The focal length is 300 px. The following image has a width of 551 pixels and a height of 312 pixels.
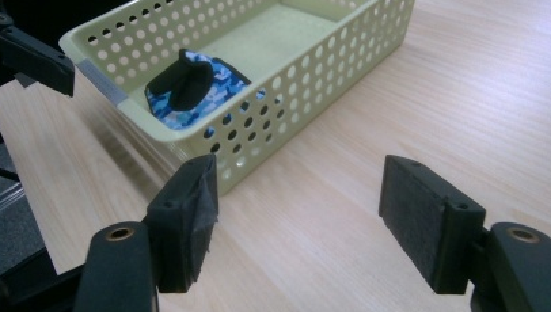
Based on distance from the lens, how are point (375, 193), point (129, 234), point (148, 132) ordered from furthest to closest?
point (375, 193) > point (148, 132) > point (129, 234)

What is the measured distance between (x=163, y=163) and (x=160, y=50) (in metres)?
0.15

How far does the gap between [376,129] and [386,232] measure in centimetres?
9.5

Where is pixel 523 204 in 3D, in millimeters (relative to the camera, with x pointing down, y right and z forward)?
(33, 169, 202)

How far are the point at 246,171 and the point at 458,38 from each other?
274mm

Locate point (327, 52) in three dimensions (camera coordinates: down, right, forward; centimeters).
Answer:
(-7.9, 4.0, 22.5)

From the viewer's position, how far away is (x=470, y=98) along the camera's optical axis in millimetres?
265

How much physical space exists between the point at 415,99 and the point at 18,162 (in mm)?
396

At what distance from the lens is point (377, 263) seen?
0.626 ft

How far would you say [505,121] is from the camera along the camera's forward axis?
245 mm

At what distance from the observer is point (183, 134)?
0.17 metres

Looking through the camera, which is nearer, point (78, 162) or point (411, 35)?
point (78, 162)

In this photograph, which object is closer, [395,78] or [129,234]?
[129,234]

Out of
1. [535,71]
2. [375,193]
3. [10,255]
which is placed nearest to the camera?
[375,193]

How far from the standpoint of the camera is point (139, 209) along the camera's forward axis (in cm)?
24.1

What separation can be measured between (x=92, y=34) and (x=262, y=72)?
173mm

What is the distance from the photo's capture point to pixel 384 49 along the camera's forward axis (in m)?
0.30

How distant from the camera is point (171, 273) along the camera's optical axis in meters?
0.07

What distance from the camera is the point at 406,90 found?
11.10 inches

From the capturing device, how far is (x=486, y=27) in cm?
32.3

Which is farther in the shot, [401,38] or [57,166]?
[401,38]

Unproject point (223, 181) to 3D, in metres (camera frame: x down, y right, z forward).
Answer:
(0.019, -0.040, 0.224)

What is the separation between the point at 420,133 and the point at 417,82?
2.63 inches
